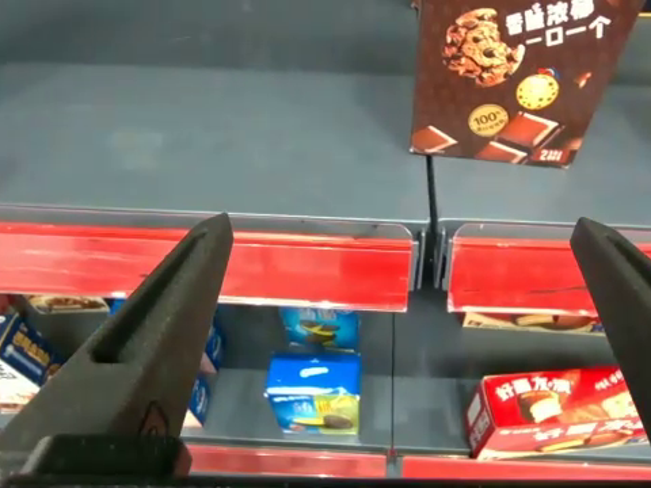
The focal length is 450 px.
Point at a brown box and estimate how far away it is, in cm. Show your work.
Position in the image: (518, 75)
Opposite edges: (416, 78), (607, 84)
Apparent size = sqrt((607 - 416)^2 + (84 - 78)^2) = 191 px
Actual size: about 8.7 cm
Distance from the camera = focal length * actual size / apparent size = 450 * 8.7 / 191 = 20.5 cm
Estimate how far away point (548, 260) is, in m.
0.214
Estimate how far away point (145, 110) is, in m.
0.281
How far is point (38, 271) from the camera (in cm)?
23.2
